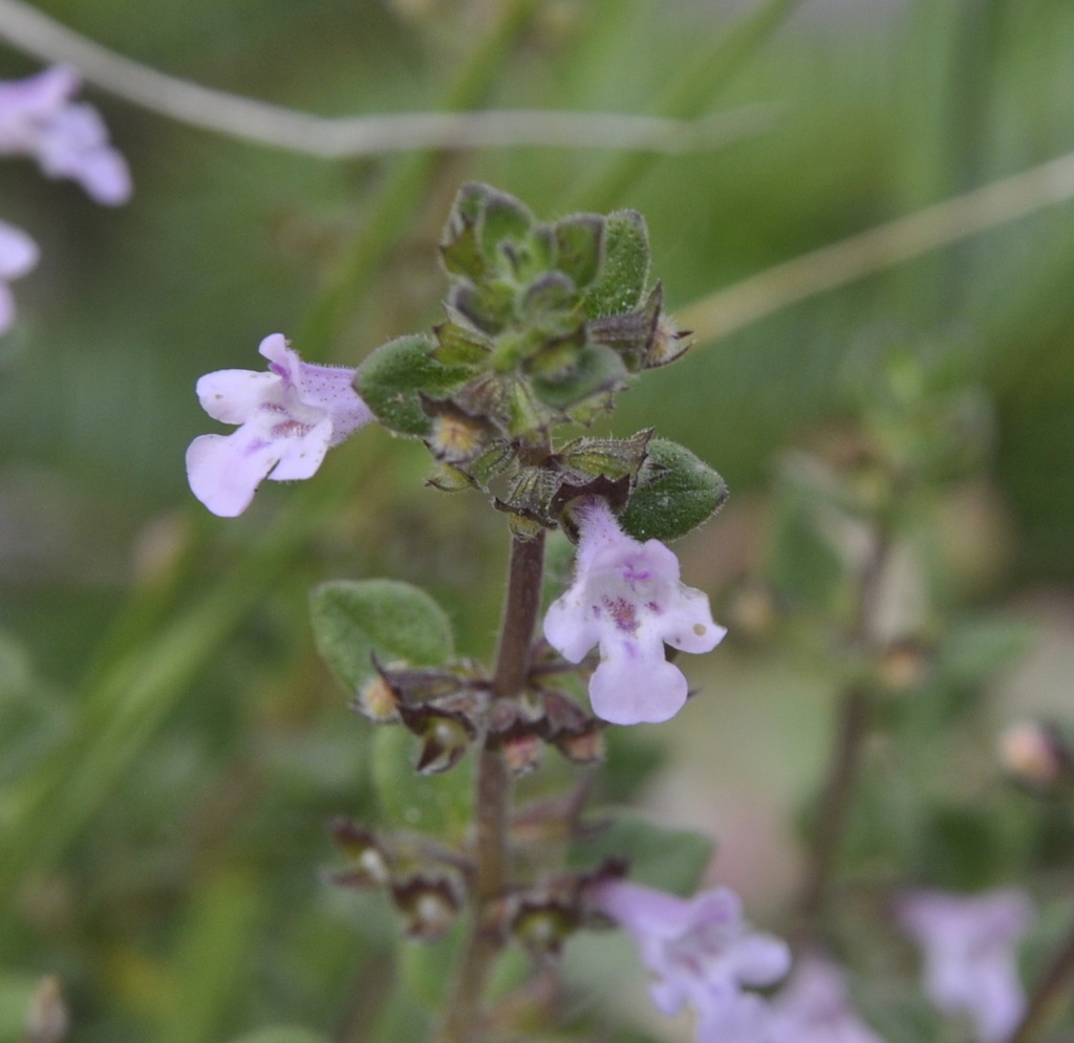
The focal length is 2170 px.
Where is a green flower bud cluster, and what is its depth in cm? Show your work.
Location: (541, 367)
Edges: (454, 202), (644, 535)
Size in pixels = √((644 − 454)² + (535 − 202)²) = 383 px
Real size ≈ 1.9 cm
Distance = focal length × real size ÷ size in pixels = 2170 × 1.9 ÷ 383 = 10.8 cm
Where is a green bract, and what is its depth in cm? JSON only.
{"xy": [377, 627], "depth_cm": 12.5}
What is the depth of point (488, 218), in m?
0.108
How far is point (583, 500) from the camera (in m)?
0.109
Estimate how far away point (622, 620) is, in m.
0.108
